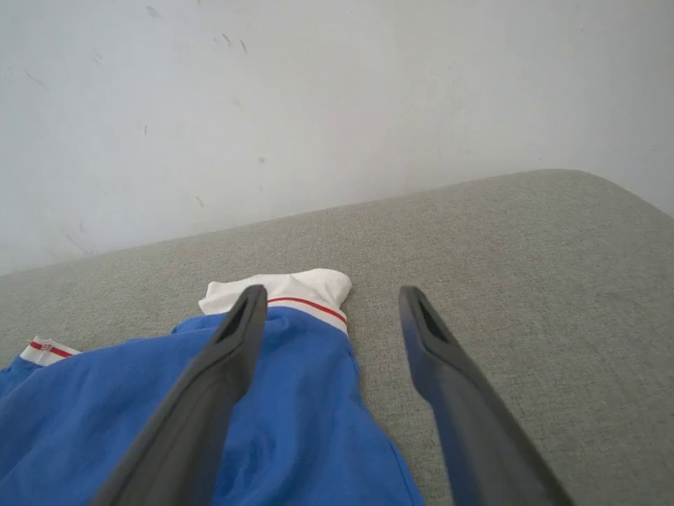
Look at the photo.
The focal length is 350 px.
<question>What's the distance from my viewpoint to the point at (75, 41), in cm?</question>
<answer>~46.0 centimeters</answer>
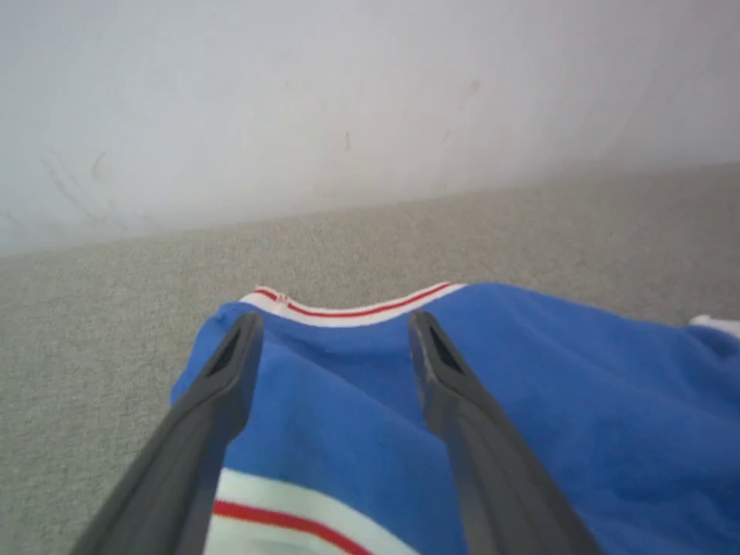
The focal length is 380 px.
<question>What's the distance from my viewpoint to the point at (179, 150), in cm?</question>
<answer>~33.6 centimeters</answer>
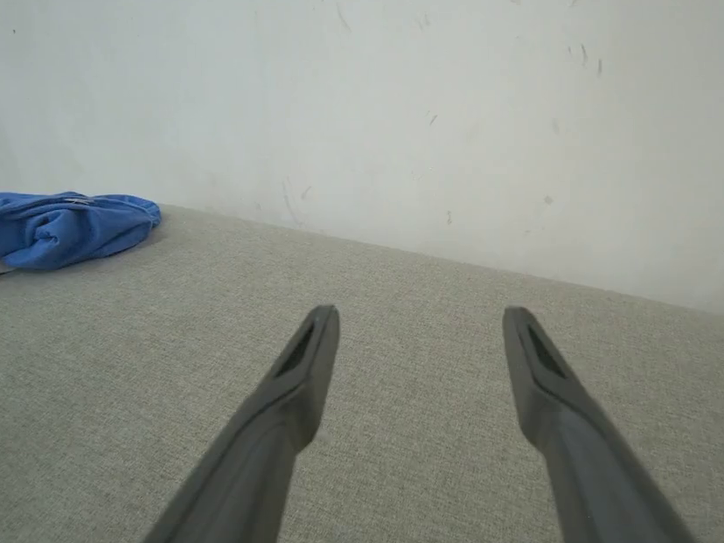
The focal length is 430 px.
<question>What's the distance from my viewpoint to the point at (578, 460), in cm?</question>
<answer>~6.6 centimeters</answer>
